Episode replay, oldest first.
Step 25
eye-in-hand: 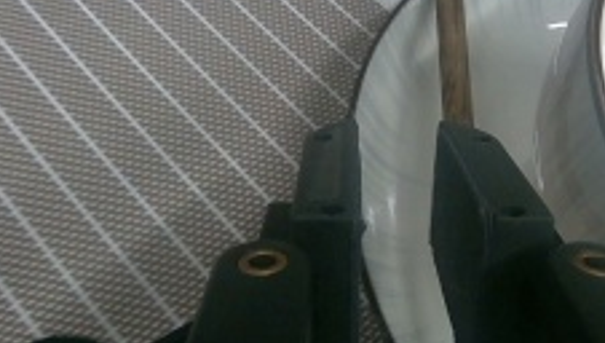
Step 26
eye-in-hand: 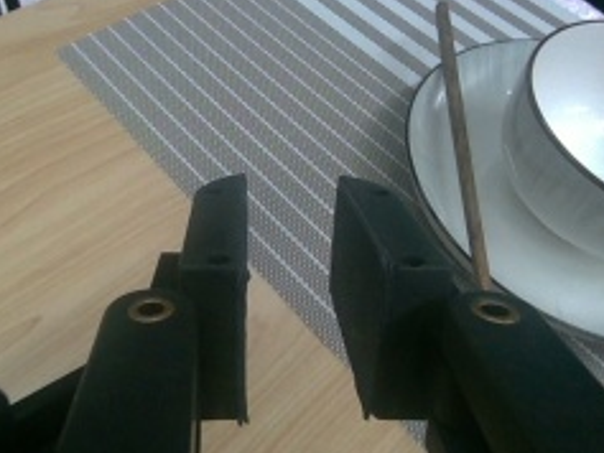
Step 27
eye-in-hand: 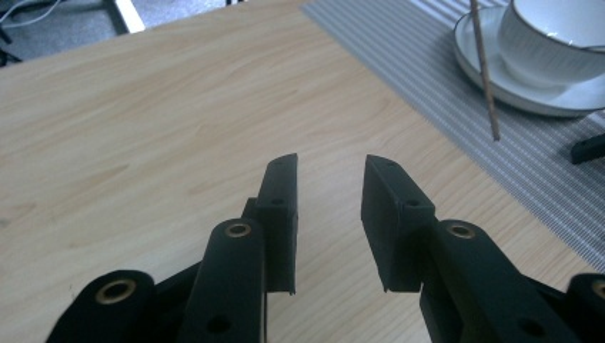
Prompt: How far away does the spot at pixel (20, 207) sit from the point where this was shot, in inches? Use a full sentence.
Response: The spot at pixel (20, 207) is at a depth of 9.5 in.

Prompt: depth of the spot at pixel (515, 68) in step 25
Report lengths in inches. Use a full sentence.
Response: The depth of the spot at pixel (515, 68) in step 25 is 6.8 in.

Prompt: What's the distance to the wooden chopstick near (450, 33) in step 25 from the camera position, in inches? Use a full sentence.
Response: The wooden chopstick near (450, 33) in step 25 has a depth from the camera of 5.8 in.

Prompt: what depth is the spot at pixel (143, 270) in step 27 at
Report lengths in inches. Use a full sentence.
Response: The camera is separated from the spot at pixel (143, 270) in step 27 by 8.6 in.

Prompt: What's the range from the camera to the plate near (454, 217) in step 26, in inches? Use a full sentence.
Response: Measured from the camera, the plate near (454, 217) in step 26 is 10.1 in away.

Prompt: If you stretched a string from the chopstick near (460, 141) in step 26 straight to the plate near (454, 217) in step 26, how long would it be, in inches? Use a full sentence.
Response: The chopstick near (460, 141) in step 26 and the plate near (454, 217) in step 26 are 1.5 in apart.

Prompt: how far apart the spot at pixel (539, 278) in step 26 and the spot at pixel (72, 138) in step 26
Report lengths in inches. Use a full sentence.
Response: In the real scene, the spot at pixel (539, 278) in step 26 and the spot at pixel (72, 138) in step 26 are separated by 9.3 in, point to point.

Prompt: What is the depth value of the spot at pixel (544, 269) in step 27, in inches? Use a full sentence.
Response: The camera is separated from the spot at pixel (544, 269) in step 27 by 8.9 in.

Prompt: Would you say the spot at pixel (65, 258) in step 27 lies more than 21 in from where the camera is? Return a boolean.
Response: False

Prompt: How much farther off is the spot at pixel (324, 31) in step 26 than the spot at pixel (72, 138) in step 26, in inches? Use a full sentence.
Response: The front-to-back separation from the spot at pixel (72, 138) in step 26 back to the spot at pixel (324, 31) in step 26 is 2.8 in.

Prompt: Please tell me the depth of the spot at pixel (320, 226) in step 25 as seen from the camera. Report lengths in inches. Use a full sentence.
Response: The distance from the camera to the spot at pixel (320, 226) in step 25 is 3.0 in.

